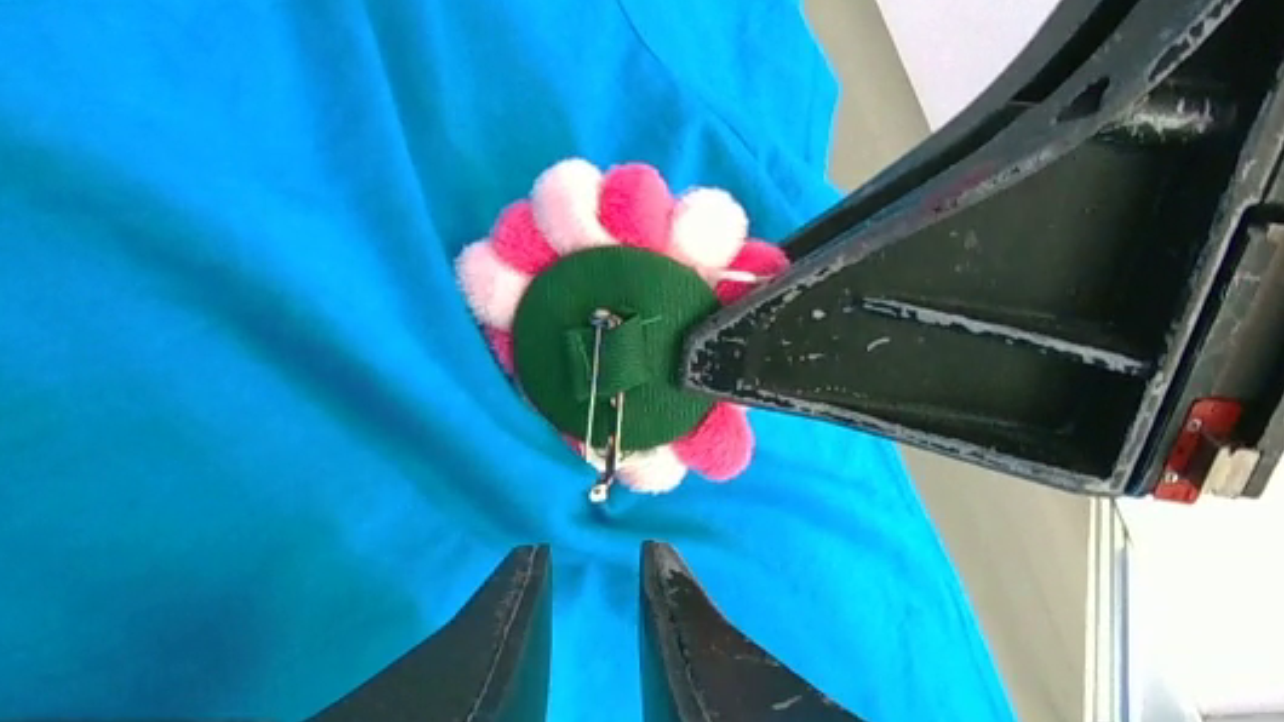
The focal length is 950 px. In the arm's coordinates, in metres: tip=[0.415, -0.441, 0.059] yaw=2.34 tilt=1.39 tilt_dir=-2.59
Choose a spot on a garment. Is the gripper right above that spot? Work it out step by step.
Garment: at (165, 439)
Going straight down, the gripper lands at: (452, 599)
Offset right in the picture ≈ -0.057 m
Offset up in the picture ≈ 0.010 m
Picture right, in the arm's axes = (cos(yaw), sin(yaw)) = (cos(2.34), sin(2.34)) = (-0.696, 0.718)
Picture up, in the arm's axes = (-sin(yaw), cos(yaw)) = (-0.718, -0.696)
Move = offset right · picture right + offset up · picture up = -0.057 · (-0.696, 0.718) + 0.010 · (-0.718, -0.696) = (0.032, -0.048) m
Target = tip + move = (0.415, -0.441) + (0.032, -0.048) = (0.447, -0.489) m
Length of the move = √(0.032² + (-0.048)²) = 0.058 m
Lined up (within 0.02 m)? 0.058 ≥ 0.02, so no
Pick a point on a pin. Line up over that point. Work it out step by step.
Pin: at (606, 321)
Going straight down, the gripper lands at: (452, 599)
Offset right in the picture ≈ 0.008 m
Offset up in the picture ≈ 0.049 m
Picture right, in the arm's axes = (cos(yaw), sin(yaw)) = (cos(2.34), sin(2.34)) = (-0.696, 0.718)
Picture up, in the arm's axes = (-sin(yaw), cos(yaw)) = (-0.718, -0.696)
Move = offset right · picture right + offset up · picture up = 0.008 · (-0.696, 0.718) + 0.049 · (-0.718, -0.696) = (-0.041, -0.028) m
Target = tip + move = (0.415, -0.441) + (-0.041, -0.028) = (0.374, -0.469) m
Length of the move = √((-0.041)² + (-0.028)²) = 0.050 m
Lined up before moving (within 0.02 m)? 0.050 ≥ 0.02, so no
